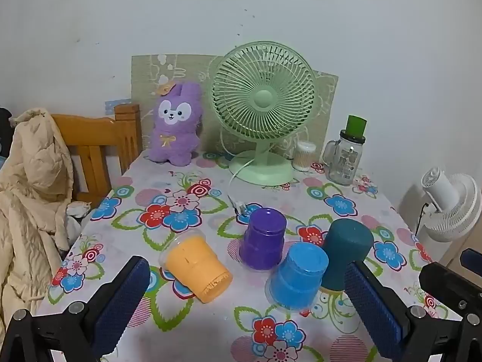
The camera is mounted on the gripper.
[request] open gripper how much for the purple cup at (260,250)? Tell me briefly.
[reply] Probably around 58 millimetres.
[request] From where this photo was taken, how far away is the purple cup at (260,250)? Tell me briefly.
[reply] 320 millimetres, roughly.
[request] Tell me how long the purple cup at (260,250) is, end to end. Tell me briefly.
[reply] About 93 millimetres.
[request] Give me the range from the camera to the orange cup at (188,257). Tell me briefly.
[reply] Depth: 276 millimetres.
